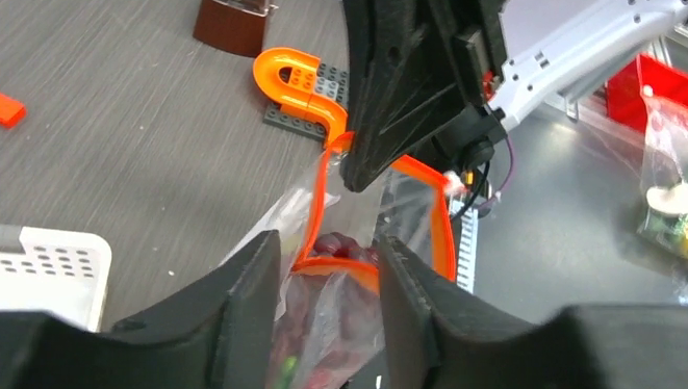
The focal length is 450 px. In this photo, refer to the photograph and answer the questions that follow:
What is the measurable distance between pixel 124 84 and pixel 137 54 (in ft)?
0.170

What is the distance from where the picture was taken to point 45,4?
529 millimetres

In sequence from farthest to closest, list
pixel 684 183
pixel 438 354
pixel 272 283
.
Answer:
pixel 684 183 → pixel 272 283 → pixel 438 354

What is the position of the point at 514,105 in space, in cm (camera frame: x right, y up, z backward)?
(17.8, 9.3, -47.1)

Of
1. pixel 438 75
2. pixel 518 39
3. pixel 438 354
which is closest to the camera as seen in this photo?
pixel 438 354

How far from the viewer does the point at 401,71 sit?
21.3 centimetres

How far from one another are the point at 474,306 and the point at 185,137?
0.481m

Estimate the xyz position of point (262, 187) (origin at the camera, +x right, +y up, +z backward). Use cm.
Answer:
(-9.4, 0.8, -51.6)

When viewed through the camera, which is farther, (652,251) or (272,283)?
(652,251)

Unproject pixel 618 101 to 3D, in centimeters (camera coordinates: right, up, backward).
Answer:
(51.0, 17.4, -83.8)

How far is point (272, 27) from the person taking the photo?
0.649 meters

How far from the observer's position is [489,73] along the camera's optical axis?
235 mm

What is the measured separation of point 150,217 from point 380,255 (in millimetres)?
384

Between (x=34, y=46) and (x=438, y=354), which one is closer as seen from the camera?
(x=438, y=354)

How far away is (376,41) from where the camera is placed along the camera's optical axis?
0.214 m

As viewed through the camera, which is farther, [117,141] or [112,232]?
[117,141]

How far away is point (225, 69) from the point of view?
579 mm

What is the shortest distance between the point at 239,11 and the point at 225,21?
0.082 feet

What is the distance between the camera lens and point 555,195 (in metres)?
0.683

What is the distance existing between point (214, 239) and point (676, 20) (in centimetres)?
49.3

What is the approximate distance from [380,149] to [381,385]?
0.302 m

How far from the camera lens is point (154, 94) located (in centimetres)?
52.5

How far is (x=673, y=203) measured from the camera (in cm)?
67.8
